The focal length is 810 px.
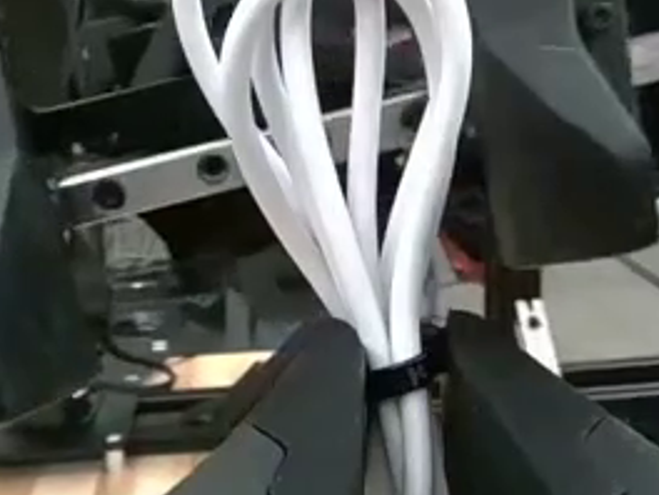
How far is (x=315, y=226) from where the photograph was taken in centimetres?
10.2

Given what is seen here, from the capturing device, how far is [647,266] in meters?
3.83

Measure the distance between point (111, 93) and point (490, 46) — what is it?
3.08 inches

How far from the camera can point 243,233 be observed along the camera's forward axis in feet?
0.54

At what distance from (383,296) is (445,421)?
0.059ft

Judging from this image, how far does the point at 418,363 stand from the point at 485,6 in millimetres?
65

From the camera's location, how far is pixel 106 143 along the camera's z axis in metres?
0.16

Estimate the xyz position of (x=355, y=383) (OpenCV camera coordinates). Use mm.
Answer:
(3, 14, 86)

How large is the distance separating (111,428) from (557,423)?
597 mm

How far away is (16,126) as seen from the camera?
138mm

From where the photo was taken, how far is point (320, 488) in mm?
64

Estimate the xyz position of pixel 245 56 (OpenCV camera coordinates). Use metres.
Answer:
(-0.010, -0.024, 0.100)

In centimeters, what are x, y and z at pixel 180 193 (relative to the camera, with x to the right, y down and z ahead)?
(-2.9, -1.1, 15.8)

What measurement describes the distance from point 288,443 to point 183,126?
103mm

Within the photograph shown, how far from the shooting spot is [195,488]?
64 millimetres

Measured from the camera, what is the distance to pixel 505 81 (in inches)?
4.86

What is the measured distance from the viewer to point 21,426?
633mm

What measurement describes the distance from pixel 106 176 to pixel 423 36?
0.08 meters
